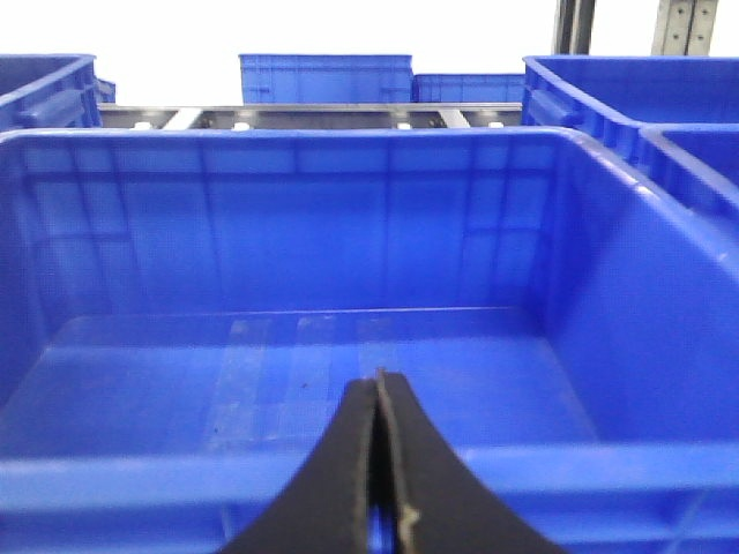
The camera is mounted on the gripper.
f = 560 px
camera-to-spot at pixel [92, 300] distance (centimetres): 46.3
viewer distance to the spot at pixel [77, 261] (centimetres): 44.6
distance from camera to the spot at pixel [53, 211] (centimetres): 42.4
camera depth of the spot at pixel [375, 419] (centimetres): 9.6
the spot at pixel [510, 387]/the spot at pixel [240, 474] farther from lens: spot at pixel [510, 387]
